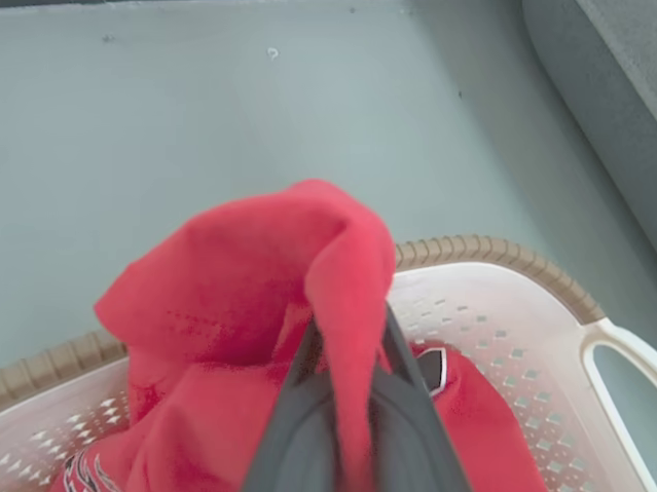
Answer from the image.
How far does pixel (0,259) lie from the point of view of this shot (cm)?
31.7 cm
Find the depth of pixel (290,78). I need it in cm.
44.7 cm
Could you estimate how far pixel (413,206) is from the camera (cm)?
39.4 cm
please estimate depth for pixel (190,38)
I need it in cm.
43.4 cm
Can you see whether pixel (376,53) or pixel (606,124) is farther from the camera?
Pixel (376,53)
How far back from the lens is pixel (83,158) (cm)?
36.1 cm
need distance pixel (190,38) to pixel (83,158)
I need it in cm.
14.7 cm
